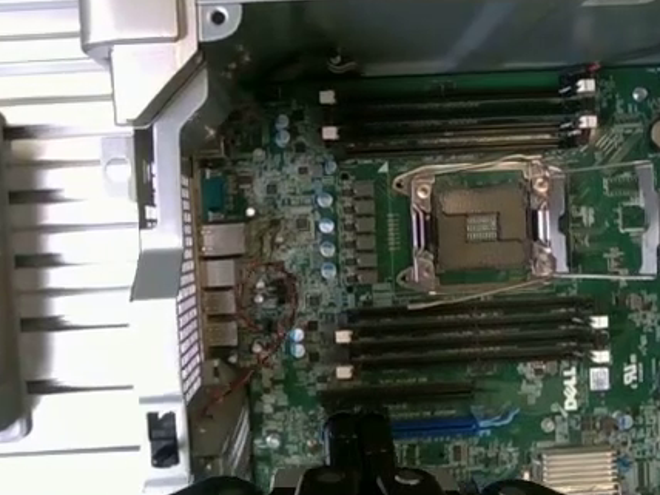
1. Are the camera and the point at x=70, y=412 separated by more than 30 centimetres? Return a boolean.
True
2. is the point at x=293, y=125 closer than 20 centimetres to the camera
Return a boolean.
False
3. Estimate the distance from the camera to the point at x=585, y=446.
36.6 centimetres
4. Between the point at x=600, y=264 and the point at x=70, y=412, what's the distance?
33.7 centimetres
